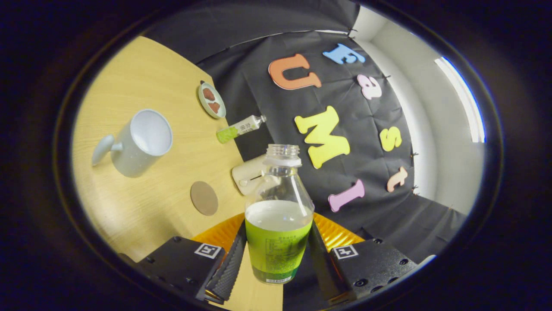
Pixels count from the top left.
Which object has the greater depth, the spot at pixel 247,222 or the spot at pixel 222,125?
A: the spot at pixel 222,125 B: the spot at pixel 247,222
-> A
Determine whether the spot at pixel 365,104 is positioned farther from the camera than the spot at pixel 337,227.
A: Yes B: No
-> A
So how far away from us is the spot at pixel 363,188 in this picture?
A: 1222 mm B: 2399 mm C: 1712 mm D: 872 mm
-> D
